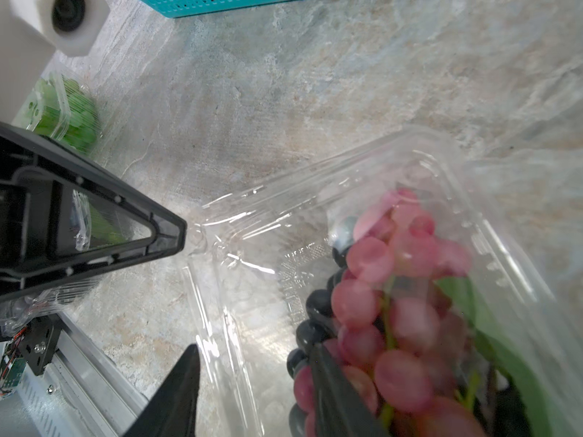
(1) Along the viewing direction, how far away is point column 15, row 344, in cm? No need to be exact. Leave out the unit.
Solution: 31
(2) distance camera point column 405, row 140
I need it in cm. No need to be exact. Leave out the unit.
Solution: 19
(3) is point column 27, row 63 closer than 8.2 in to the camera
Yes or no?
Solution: Yes.
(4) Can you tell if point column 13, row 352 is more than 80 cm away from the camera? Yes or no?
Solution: No.
